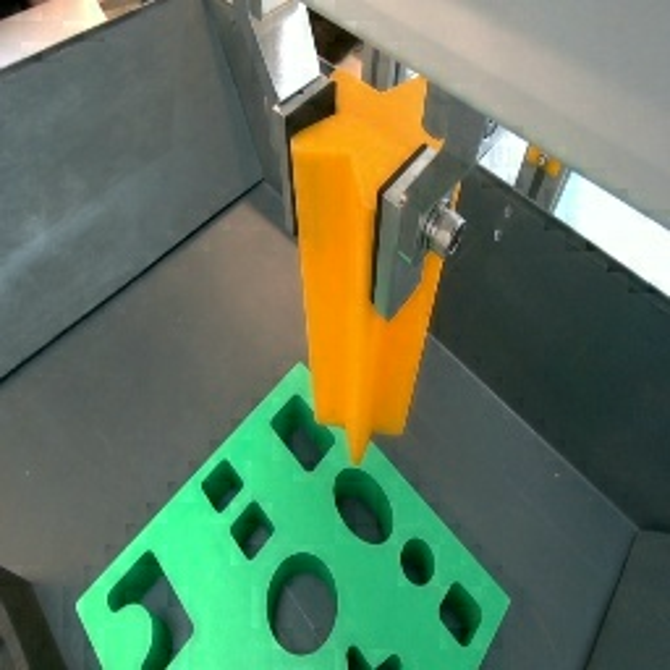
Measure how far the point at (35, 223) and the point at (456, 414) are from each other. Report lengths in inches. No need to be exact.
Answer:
Roughly 19 inches.
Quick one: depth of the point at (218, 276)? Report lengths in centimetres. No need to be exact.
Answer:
Depth: 50 centimetres.
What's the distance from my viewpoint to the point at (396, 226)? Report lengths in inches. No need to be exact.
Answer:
Maybe 4 inches.
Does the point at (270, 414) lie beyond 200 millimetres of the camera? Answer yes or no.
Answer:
yes
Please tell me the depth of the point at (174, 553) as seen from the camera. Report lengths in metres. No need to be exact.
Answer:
0.31 metres.
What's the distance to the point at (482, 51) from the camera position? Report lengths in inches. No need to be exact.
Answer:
About 3 inches from the camera.
